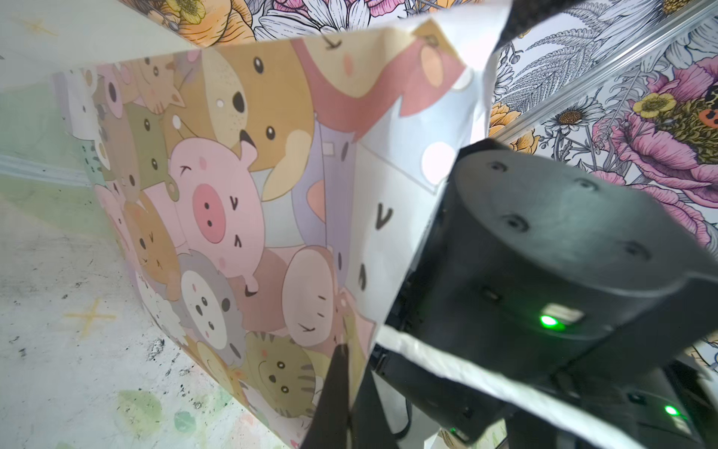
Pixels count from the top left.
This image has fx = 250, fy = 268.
Point column 493, row 173 is how far from the camera?
around 7.5 centimeters
i need the depth for point column 301, row 203
around 8.8 centimeters
From where this photo was taken, how far away is point column 251, row 225?
around 10.4 centimeters
Quick one: point column 190, row 414 or point column 526, row 43, which is farther out from the camera?
point column 526, row 43
how about point column 548, row 107, is it farther than 35 centimeters from the camera
yes
Depth reading at point column 249, row 87?
around 8.4 centimeters
how far point column 493, row 173 from point column 301, row 203
around 6.2 centimeters
